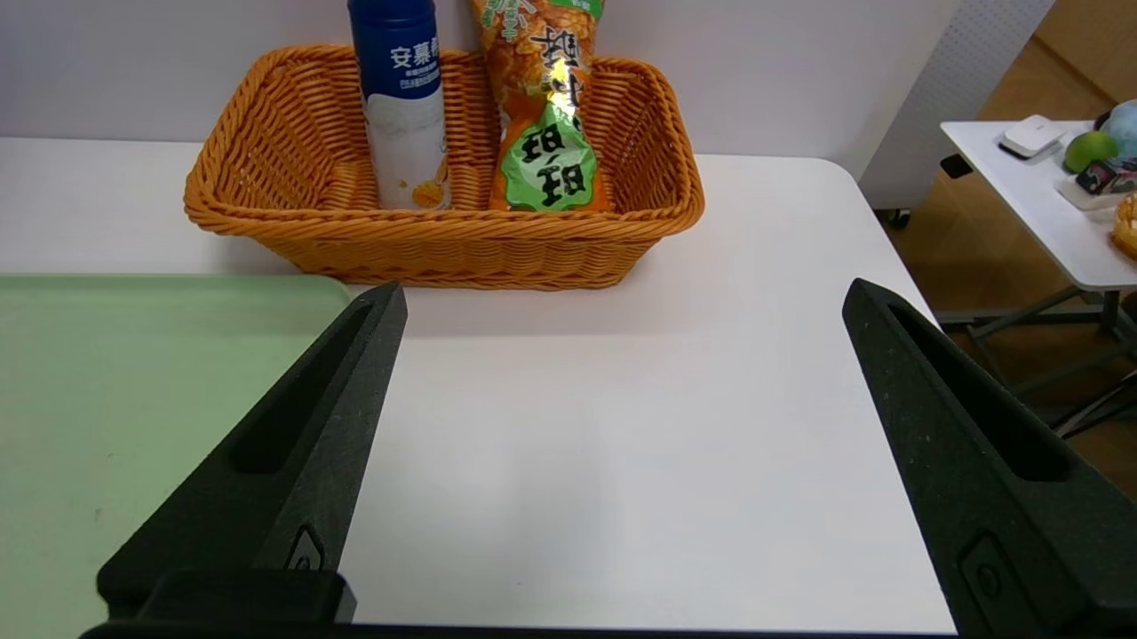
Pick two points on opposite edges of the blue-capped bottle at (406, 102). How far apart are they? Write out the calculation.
Actual size ≈ 4.5 cm
Endpoints: (364, 108), (442, 98)
Size in the image = √((442 - 364)² + (108 - 98)²) = 79 px
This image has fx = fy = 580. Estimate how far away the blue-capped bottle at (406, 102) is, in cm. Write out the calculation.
Depth = focal length · actual size / size in the image = 580 · 4.5 / 79 = 33.0 cm
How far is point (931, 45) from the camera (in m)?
0.467
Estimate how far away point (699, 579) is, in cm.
28.4
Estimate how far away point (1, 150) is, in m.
0.458
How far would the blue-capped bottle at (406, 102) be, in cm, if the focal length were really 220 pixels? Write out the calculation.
Depth = focal length · actual size / size in the image = 220 · 4.5 / 79 = 12.5 cm
